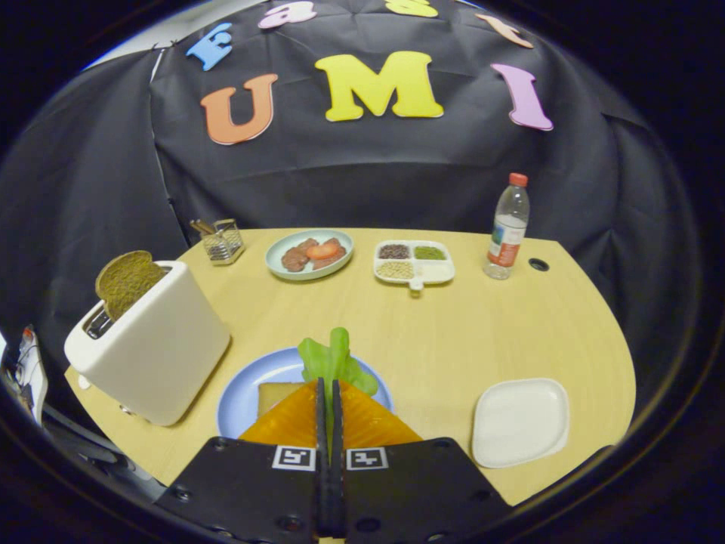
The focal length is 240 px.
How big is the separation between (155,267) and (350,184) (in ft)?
2.02

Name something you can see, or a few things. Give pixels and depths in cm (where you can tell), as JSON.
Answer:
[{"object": "blue plate", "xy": [242, 396], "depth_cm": 23.5}, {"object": "wooden table", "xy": [454, 340], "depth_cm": 32.5}, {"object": "limp green lettuce leaf", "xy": [333, 361]}, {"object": "toast slice", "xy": [275, 395], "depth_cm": 23.0}]

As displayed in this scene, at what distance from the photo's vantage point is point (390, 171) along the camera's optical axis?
2.191 ft

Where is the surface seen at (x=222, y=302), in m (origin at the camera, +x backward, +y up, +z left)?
(-0.426, -0.070, 0.279)

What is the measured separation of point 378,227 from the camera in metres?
0.78

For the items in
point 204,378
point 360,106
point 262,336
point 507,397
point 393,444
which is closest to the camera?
point 393,444

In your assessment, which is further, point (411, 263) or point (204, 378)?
point (411, 263)

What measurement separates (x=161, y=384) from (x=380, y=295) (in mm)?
374

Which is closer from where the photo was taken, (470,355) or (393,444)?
(393,444)

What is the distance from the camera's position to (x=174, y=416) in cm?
17.6

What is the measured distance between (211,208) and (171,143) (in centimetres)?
39.0

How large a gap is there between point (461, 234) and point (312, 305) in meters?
0.45

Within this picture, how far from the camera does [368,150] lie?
64.2cm

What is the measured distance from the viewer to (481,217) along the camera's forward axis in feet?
2.31

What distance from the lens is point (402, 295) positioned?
42.2 centimetres

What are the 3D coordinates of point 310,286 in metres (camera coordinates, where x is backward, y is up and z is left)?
(-0.458, -0.032, 0.100)

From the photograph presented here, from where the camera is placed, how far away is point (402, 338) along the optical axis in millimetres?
338

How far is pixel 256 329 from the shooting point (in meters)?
0.36
